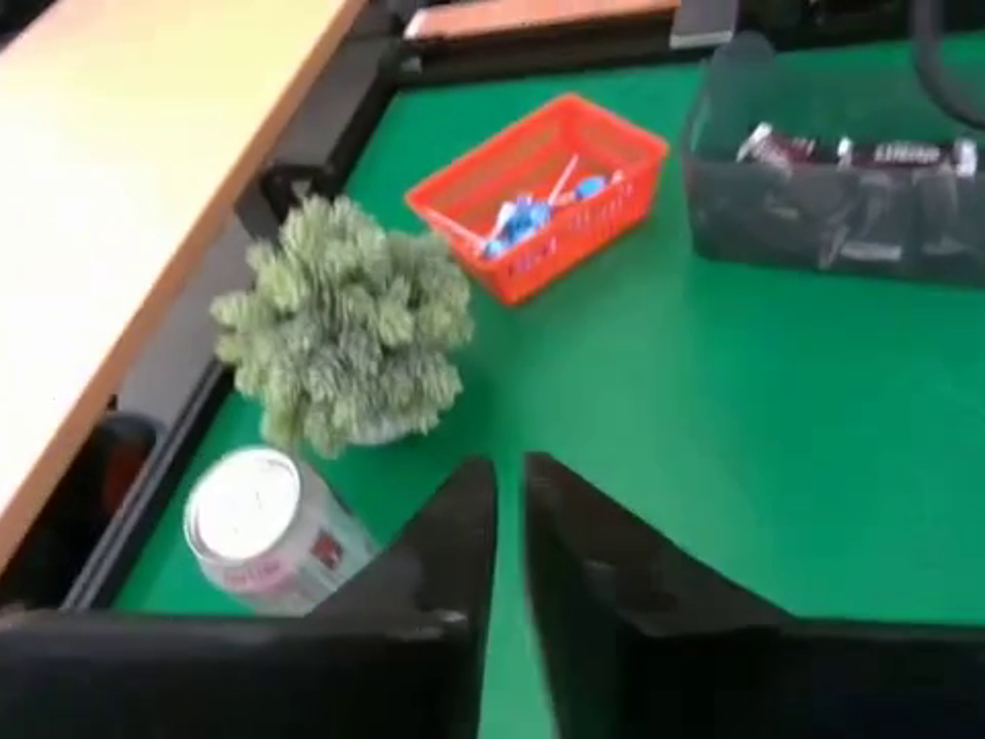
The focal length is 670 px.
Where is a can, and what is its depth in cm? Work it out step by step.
Position in the image: (280, 540)
Opposite edges: (212, 580), (325, 485)
Size in pixels = sqrt((325 - 212)**2 + (580 - 485)**2) = 148 px
Real size ~ 6.0 cm
Depth = focal length * real size / size in pixels = 670 * 6.0 / 148 = 27.2 cm
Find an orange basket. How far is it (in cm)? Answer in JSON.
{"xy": [571, 142], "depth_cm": 51.7}
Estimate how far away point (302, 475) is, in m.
0.283
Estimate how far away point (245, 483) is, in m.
0.286
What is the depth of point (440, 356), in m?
0.352
